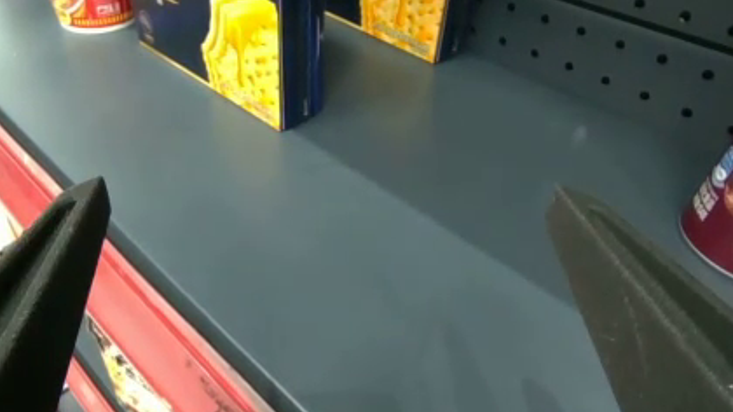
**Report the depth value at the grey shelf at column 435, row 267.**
27.8cm

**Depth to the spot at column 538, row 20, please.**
39.5cm

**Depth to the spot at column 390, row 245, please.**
28.6cm

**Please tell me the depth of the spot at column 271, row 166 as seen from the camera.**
32.2cm

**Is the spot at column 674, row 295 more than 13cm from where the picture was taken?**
no

